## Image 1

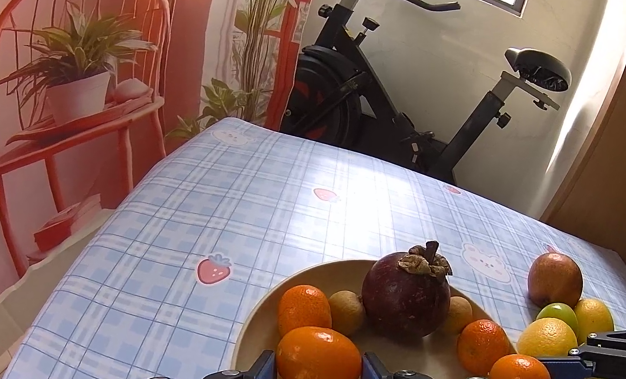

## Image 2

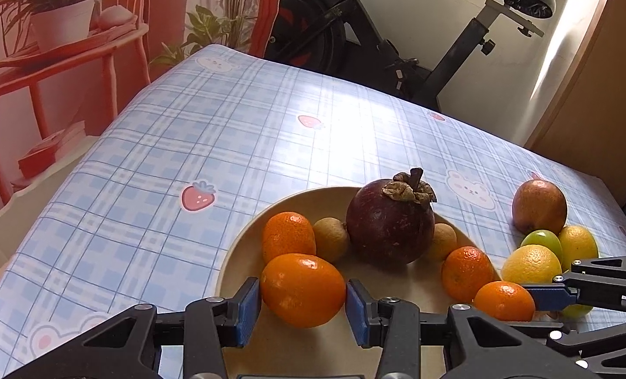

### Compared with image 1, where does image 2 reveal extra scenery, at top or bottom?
Bottom

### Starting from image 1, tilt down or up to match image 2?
Down

